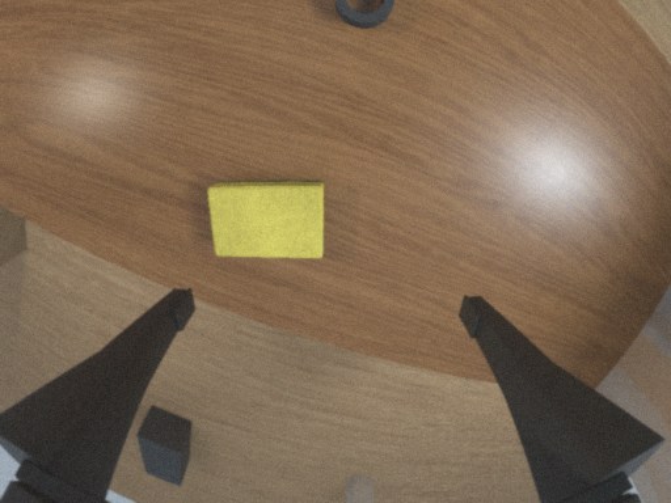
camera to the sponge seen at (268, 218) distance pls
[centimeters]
27.1 centimeters
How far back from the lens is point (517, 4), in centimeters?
20.4 centimeters
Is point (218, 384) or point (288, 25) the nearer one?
point (288, 25)
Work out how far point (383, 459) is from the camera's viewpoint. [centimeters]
155.8 centimeters
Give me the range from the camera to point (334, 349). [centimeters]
118.4 centimeters
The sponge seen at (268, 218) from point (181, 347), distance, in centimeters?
120.0 centimeters
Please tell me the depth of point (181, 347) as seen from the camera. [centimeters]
120.6 centimeters
